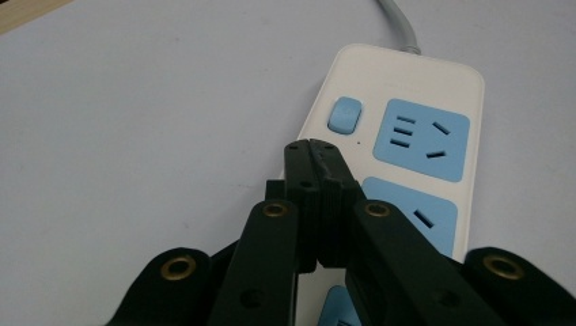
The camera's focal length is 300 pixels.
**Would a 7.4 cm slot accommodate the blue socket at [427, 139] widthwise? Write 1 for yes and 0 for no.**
1

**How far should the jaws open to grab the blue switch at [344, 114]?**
approximately 1.2 cm

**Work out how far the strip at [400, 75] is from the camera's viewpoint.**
approximately 14.1 cm

